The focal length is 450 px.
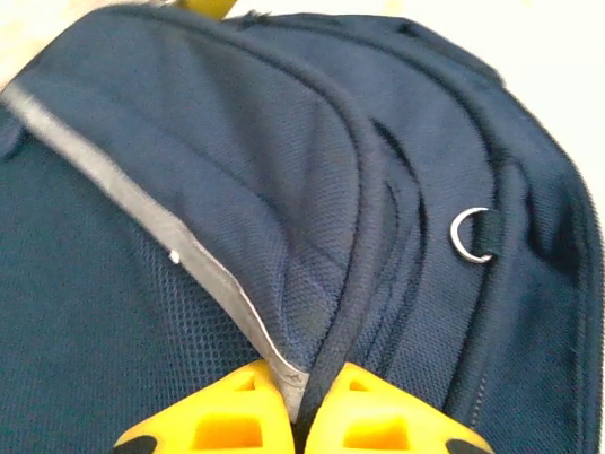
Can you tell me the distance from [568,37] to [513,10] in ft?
0.136

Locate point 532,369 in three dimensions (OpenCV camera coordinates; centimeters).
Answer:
(7.3, 4.5, 14.1)

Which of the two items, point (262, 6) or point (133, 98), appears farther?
point (262, 6)

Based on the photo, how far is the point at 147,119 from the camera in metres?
0.144

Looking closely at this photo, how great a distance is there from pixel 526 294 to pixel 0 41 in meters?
0.466

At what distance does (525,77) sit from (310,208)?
0.231 m

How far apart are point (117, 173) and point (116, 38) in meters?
0.071

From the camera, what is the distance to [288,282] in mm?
90

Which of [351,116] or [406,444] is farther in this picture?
[351,116]

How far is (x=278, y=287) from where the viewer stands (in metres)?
0.090

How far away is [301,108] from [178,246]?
0.155 ft

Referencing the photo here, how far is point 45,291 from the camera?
0.524 feet

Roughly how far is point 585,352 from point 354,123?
10.7cm

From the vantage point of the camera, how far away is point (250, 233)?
0.102 m

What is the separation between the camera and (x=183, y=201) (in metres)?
0.116

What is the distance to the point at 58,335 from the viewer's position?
0.495 feet

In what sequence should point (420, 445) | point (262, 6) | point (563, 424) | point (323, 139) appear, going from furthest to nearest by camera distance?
point (262, 6), point (563, 424), point (323, 139), point (420, 445)

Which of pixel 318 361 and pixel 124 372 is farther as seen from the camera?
pixel 124 372

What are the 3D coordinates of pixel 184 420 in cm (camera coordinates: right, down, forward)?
(-1.8, 3.0, 6.9)

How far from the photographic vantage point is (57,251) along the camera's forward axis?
164 mm

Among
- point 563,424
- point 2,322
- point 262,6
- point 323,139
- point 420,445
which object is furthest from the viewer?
point 262,6

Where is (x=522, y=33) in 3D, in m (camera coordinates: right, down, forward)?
(0.140, -0.124, 0.284)

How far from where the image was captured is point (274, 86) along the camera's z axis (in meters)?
0.124
